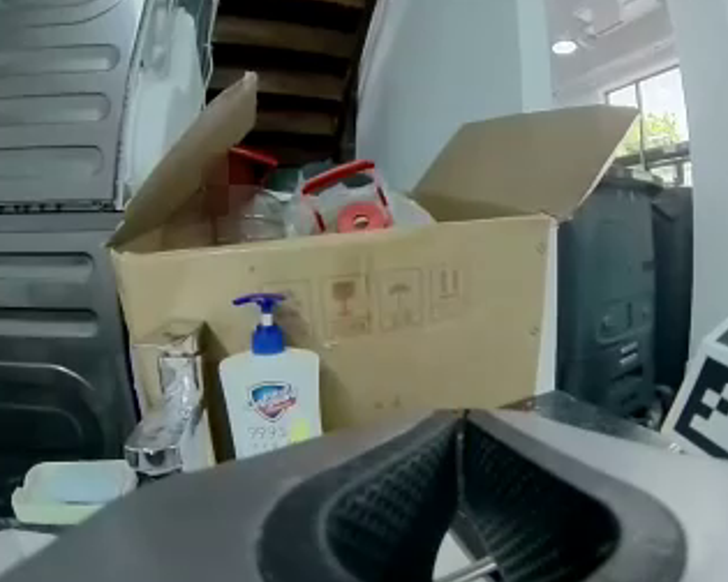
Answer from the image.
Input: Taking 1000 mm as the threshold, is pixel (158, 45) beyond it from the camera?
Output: Nope.
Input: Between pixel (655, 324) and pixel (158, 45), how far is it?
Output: About 166.0 cm.
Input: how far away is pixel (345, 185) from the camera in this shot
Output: About 48.4 cm.
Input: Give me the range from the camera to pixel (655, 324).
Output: About 98.4 cm.
